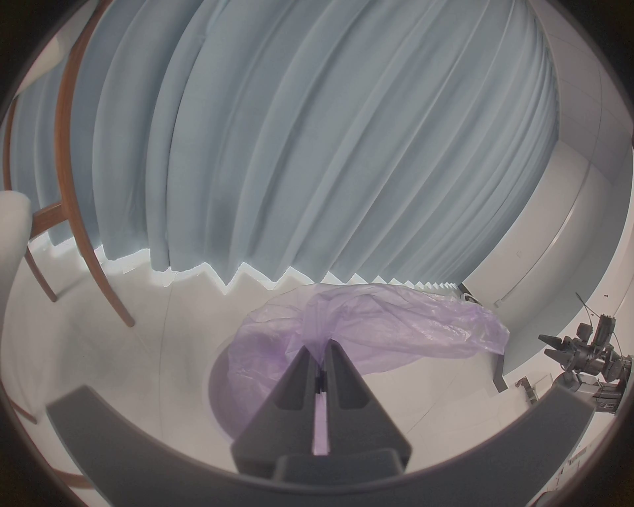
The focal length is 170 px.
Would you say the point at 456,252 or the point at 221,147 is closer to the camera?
the point at 221,147

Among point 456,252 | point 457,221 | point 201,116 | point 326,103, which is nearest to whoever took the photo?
point 201,116

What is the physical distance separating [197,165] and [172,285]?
1.338ft

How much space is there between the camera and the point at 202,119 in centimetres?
26.9

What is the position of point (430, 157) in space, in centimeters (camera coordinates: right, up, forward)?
(43.1, 36.6, 51.7)

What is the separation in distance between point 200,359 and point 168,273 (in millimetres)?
334

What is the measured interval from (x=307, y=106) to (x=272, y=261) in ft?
1.728

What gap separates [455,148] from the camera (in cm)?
55.5

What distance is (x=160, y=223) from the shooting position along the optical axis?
36.5 centimetres

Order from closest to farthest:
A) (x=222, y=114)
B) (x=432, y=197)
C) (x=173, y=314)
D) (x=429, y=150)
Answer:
(x=222, y=114)
(x=173, y=314)
(x=429, y=150)
(x=432, y=197)

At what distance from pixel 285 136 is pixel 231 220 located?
0.929ft

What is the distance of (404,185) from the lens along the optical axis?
1.961 ft

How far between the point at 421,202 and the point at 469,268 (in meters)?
1.786

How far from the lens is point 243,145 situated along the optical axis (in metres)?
0.352

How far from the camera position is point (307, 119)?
0.395 meters

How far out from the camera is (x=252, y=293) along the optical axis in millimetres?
628

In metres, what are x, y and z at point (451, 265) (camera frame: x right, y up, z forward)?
(1.297, -0.107, 1.373)

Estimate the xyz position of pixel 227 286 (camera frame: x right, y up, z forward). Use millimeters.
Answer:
(-336, -121, 594)

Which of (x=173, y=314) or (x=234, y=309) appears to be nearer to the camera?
(x=173, y=314)

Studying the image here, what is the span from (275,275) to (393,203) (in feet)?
1.847

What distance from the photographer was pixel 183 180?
0.333m

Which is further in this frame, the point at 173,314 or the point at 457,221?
the point at 457,221

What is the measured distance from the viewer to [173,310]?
16.57 inches
